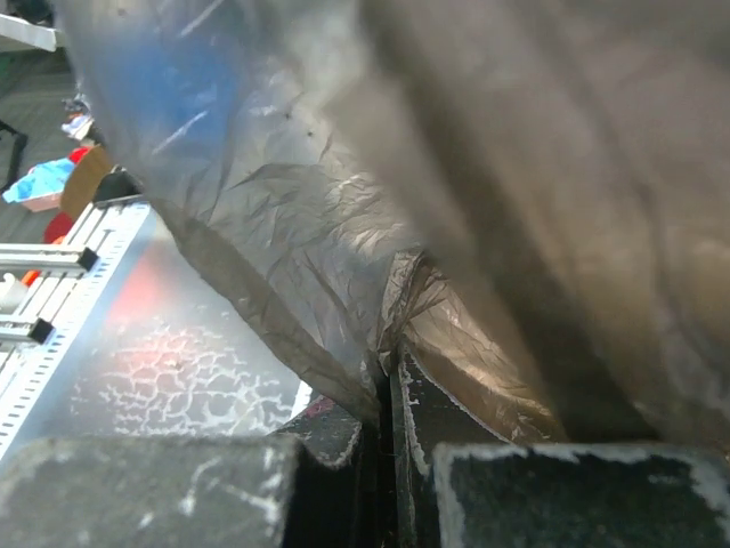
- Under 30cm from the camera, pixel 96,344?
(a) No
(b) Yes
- a
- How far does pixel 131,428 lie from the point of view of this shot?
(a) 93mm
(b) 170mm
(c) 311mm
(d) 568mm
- d
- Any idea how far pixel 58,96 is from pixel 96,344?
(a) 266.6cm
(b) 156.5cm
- a
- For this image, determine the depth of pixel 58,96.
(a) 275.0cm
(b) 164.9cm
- a
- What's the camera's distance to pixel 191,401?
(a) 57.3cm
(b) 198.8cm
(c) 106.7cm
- a
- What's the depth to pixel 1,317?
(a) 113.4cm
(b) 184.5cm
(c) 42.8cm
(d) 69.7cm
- d
